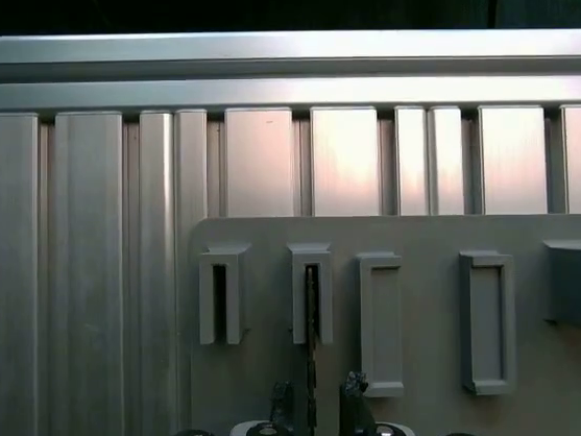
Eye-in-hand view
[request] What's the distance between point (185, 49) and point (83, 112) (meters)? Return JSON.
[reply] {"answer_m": 0.056}
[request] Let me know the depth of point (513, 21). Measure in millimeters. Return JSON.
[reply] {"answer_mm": 1051}
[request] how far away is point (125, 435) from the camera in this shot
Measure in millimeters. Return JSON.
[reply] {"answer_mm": 186}
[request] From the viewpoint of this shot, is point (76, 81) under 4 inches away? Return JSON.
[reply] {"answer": false}
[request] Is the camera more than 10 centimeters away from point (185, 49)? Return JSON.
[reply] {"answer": true}
